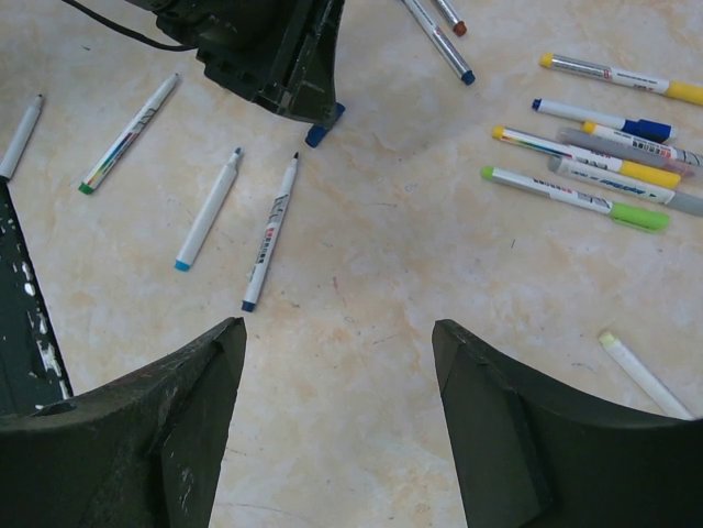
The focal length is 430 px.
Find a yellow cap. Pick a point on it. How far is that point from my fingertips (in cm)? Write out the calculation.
Where the fingertips would meet: at (340, 326), depth ≈ 14.9 cm
Yellow cap: at (643, 173), depth ≈ 32.5 cm
Forward = object depth - fingertip depth = 32.5 - 14.9 = 17.6 cm
Right of the fingertips ≈ 22.6 cm
Down from the fingertips ≈ -9.2 cm
Distance = √(forward² + right² + down²) = √(17.6² + 22.6² + (-9.2)²) = 30.1 cm
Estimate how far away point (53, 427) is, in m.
0.06
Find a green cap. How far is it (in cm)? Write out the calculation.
Pixel: (635, 217)
Opposite edges: (611, 211), (667, 225)
Size in pixels = √((667 - 611)² + (225 - 211)²) = 58 px
Actual size ≈ 4.2 cm
Distance from the camera = focal length × actual size / size in pixels = 430 × 4.2 / 58 = 31.1 cm
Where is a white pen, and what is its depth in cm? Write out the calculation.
Pixel: (203, 222)
Opposite edges: (179, 270), (240, 150)
Size in pixels = √((240 - 179)² + (270 - 150)²) = 135 px
Actual size ≈ 11.1 cm
Distance from the camera = focal length × actual size / size in pixels = 430 × 11.1 / 135 = 35.4 cm
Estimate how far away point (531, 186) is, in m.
0.33
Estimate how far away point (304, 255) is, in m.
0.34
